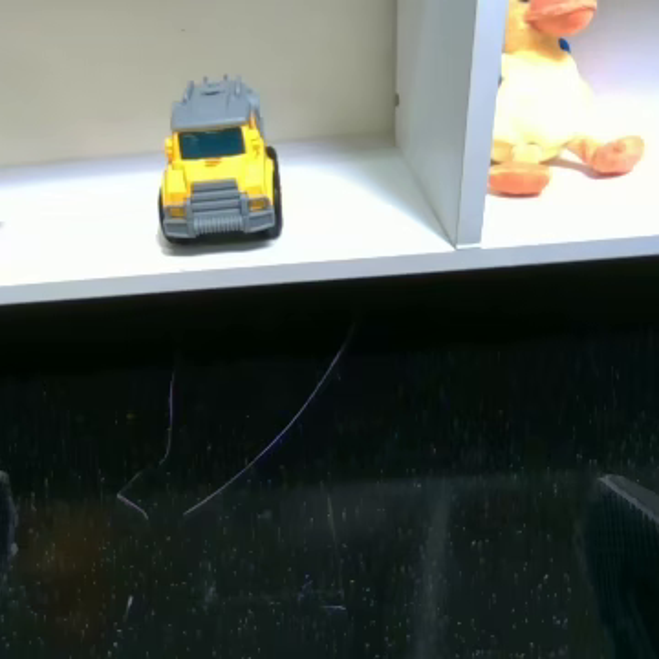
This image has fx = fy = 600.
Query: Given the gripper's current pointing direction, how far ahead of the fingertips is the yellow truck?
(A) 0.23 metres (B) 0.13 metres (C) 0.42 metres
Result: (A)
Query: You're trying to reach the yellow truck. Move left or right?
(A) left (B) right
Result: (A)
